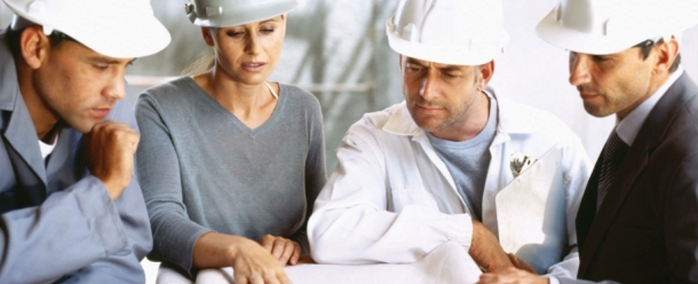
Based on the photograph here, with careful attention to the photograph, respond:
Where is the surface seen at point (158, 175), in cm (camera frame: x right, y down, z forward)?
(-56, 10, 245)

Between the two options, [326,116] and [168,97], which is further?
[326,116]

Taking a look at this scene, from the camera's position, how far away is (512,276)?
189 cm

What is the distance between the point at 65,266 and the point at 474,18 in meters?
1.33

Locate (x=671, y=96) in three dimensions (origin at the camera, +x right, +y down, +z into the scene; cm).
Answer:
(78, -11, 203)

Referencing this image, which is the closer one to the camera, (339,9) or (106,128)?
(106,128)

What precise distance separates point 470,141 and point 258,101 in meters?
0.69

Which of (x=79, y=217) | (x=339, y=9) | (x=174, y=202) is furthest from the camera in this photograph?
(x=339, y=9)

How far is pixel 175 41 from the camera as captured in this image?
5.91 metres

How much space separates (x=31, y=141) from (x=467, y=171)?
4.26 ft

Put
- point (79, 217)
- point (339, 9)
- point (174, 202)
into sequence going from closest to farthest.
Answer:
point (79, 217) → point (174, 202) → point (339, 9)

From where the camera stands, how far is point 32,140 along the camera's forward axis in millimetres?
2005

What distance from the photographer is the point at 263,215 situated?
261 centimetres

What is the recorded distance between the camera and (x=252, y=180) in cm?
261

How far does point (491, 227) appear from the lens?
2.55m

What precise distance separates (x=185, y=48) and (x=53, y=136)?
3.83 meters

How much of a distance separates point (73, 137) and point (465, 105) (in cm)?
114

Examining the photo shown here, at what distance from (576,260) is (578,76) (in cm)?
60

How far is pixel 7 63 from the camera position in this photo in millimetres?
1992

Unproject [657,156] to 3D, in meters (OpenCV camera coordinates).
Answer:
(0.71, 0.03, 1.93)

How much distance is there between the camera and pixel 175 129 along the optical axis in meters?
2.52

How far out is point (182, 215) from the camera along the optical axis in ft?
7.89
